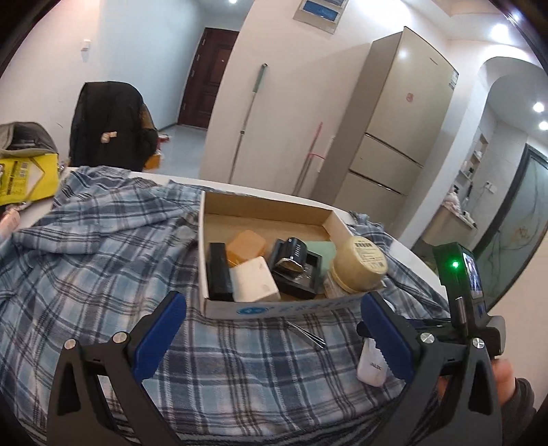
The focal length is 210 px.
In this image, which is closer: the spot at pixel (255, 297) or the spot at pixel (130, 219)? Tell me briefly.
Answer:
That would be the spot at pixel (255, 297).
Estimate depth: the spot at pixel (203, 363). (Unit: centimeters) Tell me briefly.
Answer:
Its depth is about 15.1 cm.
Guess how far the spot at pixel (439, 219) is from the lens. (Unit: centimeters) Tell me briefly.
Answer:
Looks like 145.6 cm.
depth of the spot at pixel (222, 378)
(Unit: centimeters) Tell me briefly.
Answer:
The camera is 14.6 cm from the spot at pixel (222, 378).
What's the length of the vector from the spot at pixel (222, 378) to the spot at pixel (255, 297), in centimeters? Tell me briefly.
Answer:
8.5 cm
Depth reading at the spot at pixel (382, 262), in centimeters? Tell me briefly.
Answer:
24.9 cm or so.
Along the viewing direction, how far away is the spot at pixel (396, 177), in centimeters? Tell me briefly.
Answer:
Its depth is about 117.3 cm.
